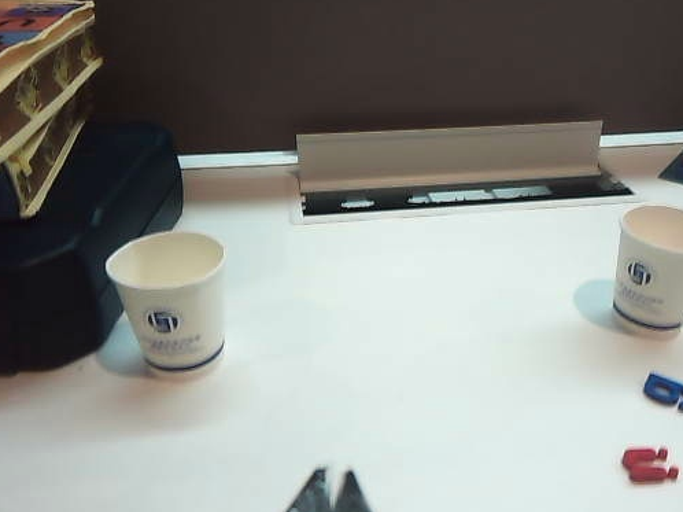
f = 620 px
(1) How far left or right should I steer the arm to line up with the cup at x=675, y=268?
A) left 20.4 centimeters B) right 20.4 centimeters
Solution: B)
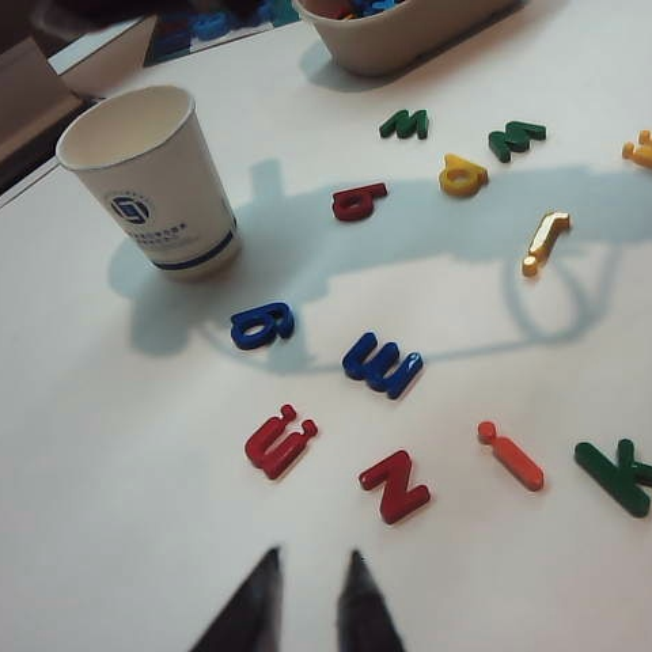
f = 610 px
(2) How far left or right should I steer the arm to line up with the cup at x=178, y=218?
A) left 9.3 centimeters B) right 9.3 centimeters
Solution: A)
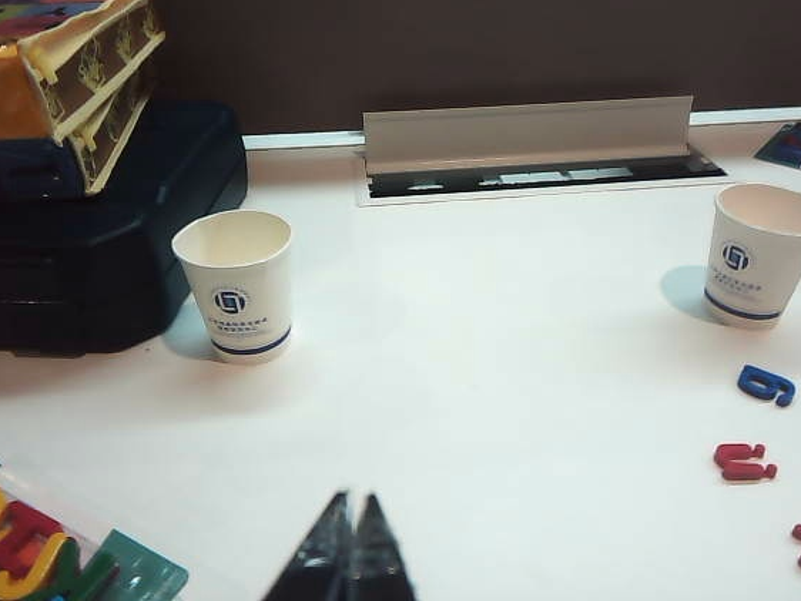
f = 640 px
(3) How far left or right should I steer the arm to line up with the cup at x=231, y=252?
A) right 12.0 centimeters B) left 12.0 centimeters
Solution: B)
